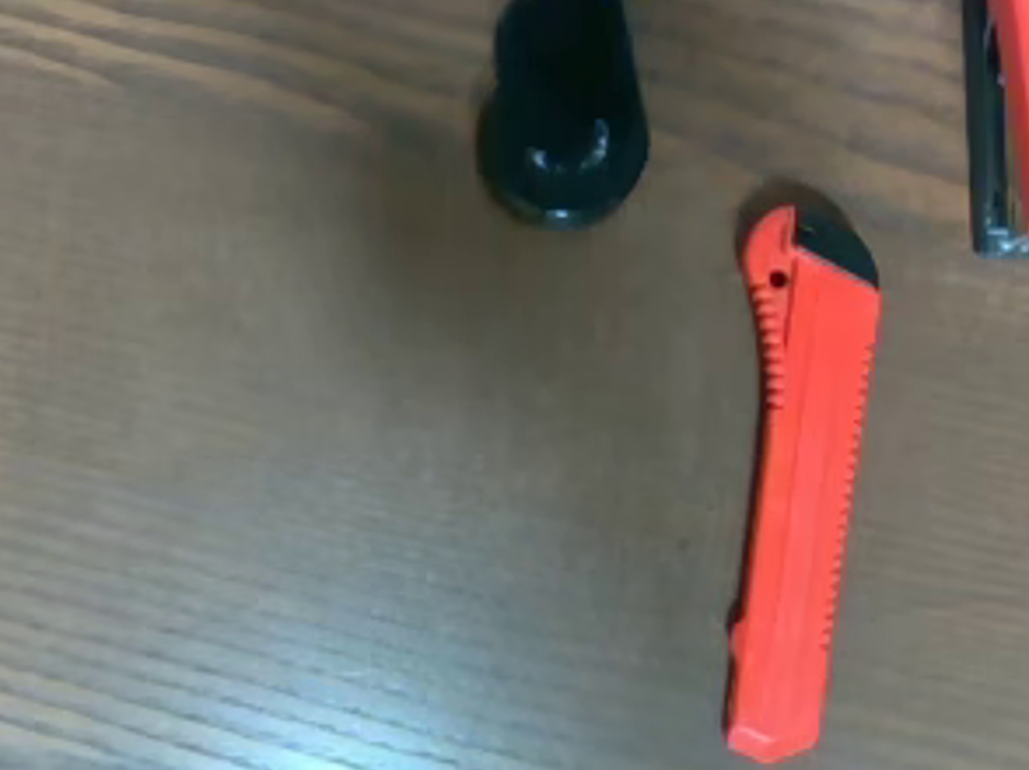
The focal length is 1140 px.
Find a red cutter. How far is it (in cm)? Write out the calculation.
Pixel: (806, 260)
Edges: (797, 751), (814, 206)
Size in the image = √((814 - 797)² + (751 - 206)²) = 545 px
Real size ≈ 14.7 cm
Distance from the camera = focal length · real size / size in the image = 1140 · 14.7 / 545 = 30.7 cm
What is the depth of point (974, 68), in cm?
32.6
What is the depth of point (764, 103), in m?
0.326
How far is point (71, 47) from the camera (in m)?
0.321
